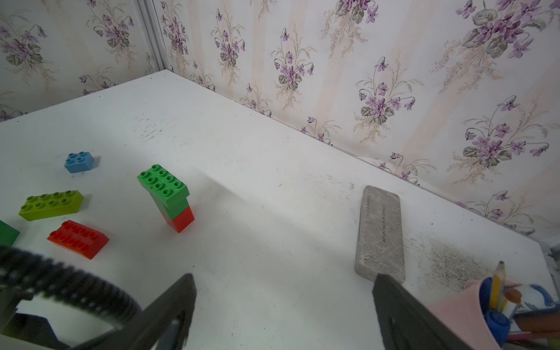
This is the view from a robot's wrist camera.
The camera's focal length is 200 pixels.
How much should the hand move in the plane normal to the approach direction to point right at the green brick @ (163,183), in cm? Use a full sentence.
To center the green brick @ (163,183) on the tool axis, the gripper moves 16.4cm left and 4.3cm down.
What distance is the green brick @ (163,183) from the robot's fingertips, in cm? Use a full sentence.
The green brick @ (163,183) lies roughly 24.1cm from the fingertips.
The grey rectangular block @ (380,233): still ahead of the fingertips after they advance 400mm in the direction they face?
no
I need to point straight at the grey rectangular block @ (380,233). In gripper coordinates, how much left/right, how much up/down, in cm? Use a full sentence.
Aligning the claw with the grey rectangular block @ (380,233) in the gripper's own frame takes 15.9cm right and 13.8cm down.
